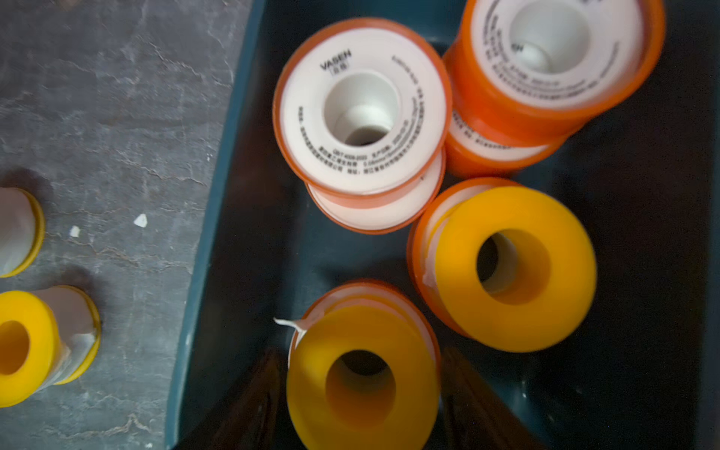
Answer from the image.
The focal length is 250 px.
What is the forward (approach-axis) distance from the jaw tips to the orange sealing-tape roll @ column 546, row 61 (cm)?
Roughly 6.5 centimetres.

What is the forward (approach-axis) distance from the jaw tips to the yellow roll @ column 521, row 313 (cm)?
Roughly 0.8 centimetres.

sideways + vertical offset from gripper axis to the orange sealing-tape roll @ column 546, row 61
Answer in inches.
The sideways and vertical offset from the gripper's axis to the orange sealing-tape roll @ column 546, row 61 is 3.2 inches to the right and 3.8 inches up.

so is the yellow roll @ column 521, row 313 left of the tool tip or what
Nope.

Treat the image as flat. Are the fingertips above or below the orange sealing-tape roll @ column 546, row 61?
The fingertips appear below the orange sealing-tape roll @ column 546, row 61 in the image.

